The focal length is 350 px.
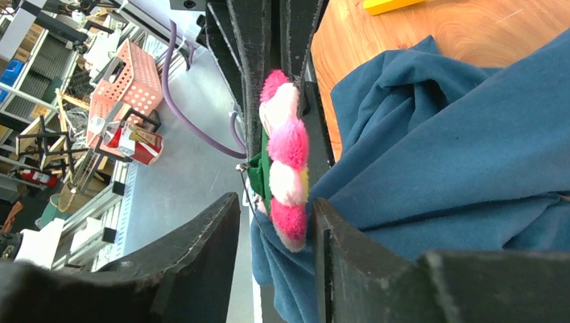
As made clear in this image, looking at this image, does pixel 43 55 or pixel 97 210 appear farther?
pixel 43 55

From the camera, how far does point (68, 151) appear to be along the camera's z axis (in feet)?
9.434

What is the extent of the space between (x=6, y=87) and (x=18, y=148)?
107.2cm

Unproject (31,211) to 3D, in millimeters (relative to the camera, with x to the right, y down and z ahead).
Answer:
(-2858, 563, 3891)

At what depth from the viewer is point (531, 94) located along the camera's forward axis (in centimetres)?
17.3

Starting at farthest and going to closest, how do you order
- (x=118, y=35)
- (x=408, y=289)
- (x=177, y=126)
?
(x=118, y=35)
(x=177, y=126)
(x=408, y=289)

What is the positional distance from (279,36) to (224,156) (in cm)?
42.2

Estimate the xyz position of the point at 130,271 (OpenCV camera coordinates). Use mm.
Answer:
(-30, 22, 68)

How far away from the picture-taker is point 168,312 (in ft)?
0.215

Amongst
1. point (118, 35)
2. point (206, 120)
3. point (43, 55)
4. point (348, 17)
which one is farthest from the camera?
point (43, 55)

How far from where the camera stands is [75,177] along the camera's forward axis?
2752 millimetres

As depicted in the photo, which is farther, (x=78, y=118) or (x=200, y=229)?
(x=78, y=118)

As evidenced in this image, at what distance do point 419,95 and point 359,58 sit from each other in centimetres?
17.0

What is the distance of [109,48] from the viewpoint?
1.247 metres

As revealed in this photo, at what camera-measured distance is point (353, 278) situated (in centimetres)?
6.1

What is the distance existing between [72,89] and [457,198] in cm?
448.9

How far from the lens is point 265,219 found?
14.5cm

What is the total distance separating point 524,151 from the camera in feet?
0.551

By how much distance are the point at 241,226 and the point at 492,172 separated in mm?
337

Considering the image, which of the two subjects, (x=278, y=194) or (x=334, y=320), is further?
(x=278, y=194)

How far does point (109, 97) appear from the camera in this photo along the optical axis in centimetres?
87.3

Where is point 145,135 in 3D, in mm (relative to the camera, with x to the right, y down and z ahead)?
(-276, -51, 684)

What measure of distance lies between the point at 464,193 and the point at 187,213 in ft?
1.525
